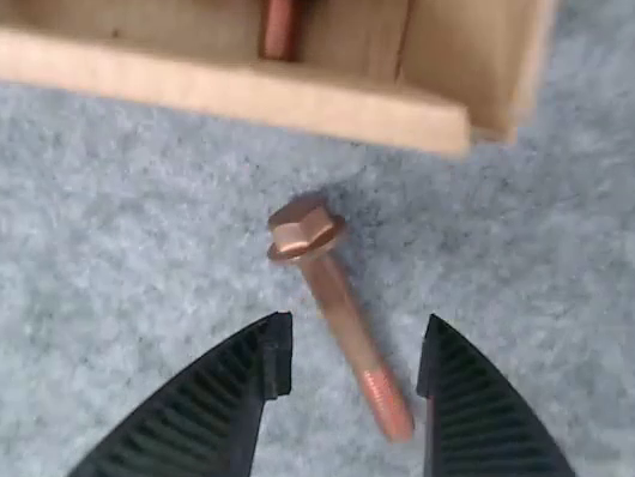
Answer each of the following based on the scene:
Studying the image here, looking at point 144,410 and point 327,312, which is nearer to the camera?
point 144,410

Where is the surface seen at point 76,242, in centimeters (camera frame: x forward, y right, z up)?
(14.2, -6.2, -0.1)

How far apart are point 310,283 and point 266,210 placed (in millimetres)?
22

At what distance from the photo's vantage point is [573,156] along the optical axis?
13.6 cm

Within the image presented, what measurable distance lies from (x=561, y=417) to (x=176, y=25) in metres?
0.149

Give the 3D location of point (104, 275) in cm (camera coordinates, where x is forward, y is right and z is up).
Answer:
(14.5, -5.6, -1.0)

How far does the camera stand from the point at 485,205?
0.458 feet

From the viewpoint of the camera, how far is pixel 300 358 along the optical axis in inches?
6.00

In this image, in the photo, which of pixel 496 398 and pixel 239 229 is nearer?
pixel 496 398

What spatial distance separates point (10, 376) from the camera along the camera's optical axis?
15.4 cm

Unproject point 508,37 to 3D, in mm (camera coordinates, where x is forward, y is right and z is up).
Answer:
(72, 26, 27)

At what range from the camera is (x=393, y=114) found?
0.217ft

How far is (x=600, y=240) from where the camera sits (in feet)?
0.466

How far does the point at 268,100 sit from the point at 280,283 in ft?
0.280

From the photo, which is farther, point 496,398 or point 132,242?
point 132,242

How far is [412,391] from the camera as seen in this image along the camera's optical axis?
15.6 centimetres

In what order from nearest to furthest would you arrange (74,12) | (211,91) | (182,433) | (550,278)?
(211,91), (182,433), (74,12), (550,278)

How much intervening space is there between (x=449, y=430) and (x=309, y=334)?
64mm

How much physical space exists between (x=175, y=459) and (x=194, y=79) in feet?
0.191

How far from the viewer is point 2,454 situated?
0.162 metres

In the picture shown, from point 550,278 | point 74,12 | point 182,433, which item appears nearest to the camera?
point 182,433

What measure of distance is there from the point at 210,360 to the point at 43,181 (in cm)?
6.6

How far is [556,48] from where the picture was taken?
12.9 centimetres
